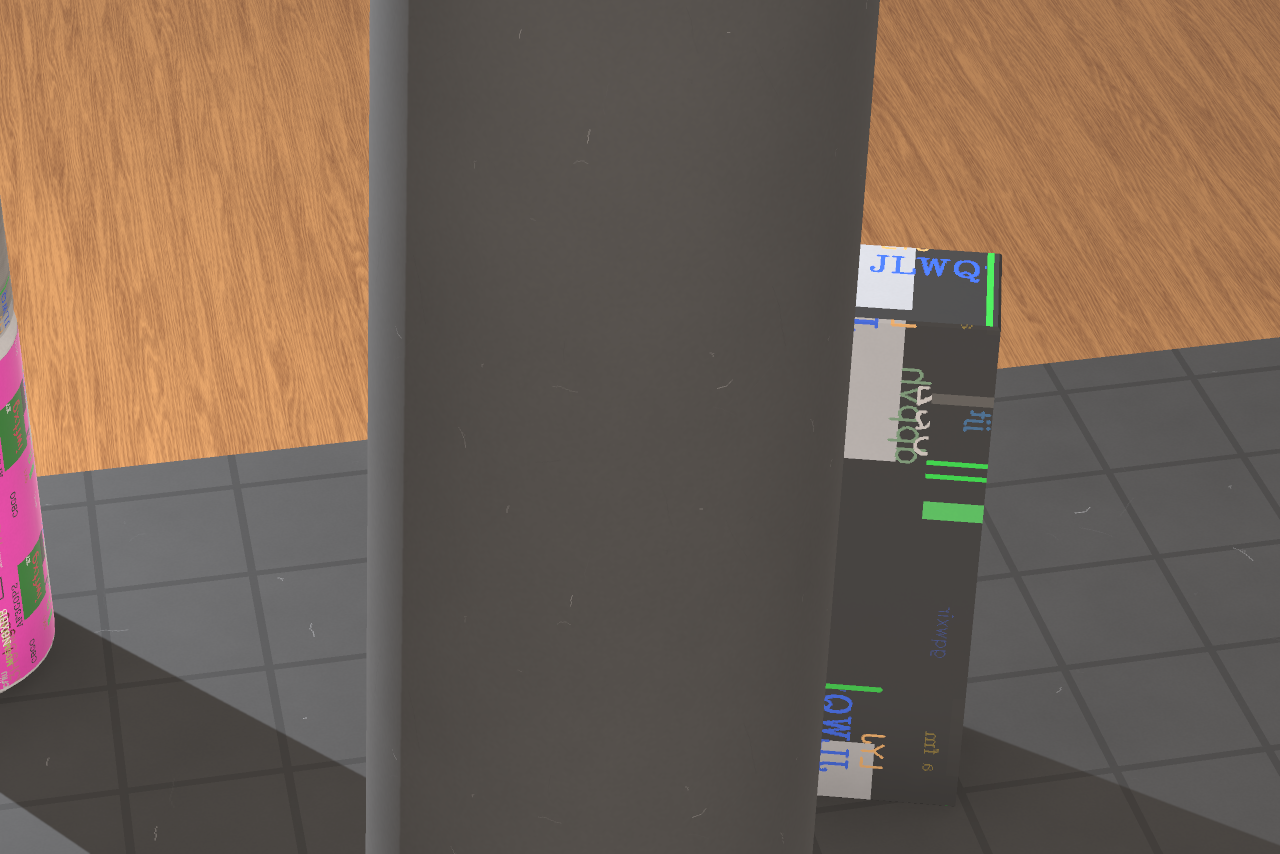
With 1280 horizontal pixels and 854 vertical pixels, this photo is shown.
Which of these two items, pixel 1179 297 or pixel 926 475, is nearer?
pixel 926 475

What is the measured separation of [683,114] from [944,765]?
1.767 feet

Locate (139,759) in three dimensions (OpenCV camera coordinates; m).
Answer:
(-0.150, 0.100, 0.916)

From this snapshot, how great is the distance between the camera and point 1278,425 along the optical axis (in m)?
1.066

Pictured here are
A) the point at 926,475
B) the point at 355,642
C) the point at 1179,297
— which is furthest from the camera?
the point at 1179,297

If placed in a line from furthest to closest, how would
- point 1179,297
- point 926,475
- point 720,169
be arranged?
point 1179,297 → point 926,475 → point 720,169

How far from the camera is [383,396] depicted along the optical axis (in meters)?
0.418

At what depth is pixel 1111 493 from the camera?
3.387ft

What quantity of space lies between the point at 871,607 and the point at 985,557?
0.484ft

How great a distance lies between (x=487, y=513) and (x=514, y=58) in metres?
0.064

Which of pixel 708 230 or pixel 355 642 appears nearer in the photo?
pixel 708 230

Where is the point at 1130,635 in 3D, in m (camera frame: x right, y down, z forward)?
(0.155, 0.066, 0.970)

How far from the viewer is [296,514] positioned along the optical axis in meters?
1.017

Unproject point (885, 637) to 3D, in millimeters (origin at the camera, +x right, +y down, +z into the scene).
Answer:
(70, 60, 869)

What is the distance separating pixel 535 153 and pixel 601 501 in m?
0.048

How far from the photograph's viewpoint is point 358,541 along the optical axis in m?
1.005

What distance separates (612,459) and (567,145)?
4.3 centimetres

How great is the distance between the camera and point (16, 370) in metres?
0.893

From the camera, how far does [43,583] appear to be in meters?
0.938

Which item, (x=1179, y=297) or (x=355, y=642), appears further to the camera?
(x=1179, y=297)

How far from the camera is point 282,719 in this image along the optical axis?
93.2cm

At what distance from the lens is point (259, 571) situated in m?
0.992

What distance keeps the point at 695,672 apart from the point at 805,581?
0.022m
